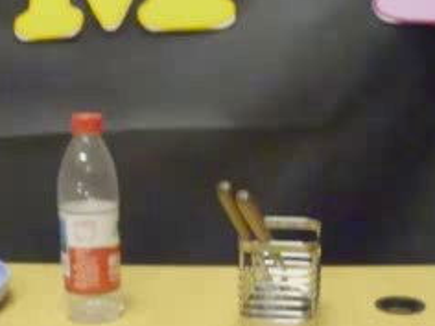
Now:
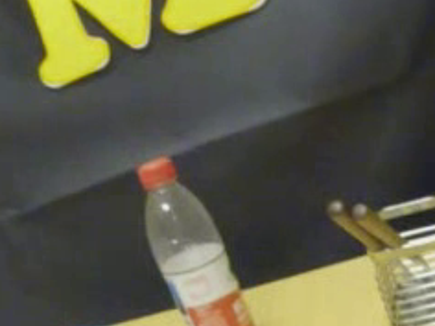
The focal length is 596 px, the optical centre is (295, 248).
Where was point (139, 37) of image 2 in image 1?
[112, 21]
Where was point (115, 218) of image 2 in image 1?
[28, 170]
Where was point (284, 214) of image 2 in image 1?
[176, 216]
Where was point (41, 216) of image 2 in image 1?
out of view
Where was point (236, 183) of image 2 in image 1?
[144, 175]
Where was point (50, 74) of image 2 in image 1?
[24, 27]
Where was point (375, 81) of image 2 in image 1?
[296, 121]
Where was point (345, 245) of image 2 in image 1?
[219, 248]
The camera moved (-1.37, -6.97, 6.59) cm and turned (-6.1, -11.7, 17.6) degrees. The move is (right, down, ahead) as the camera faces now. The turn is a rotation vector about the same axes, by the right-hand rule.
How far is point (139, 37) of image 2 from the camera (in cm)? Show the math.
Same point in image 1: (112, 21)
Lens distortion: too large to triangulate
Depth ~ 78.7 cm
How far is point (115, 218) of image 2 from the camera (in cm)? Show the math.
Same point in image 1: (28, 170)
Lens distortion: too large to triangulate
Depth ~ 86.8 cm
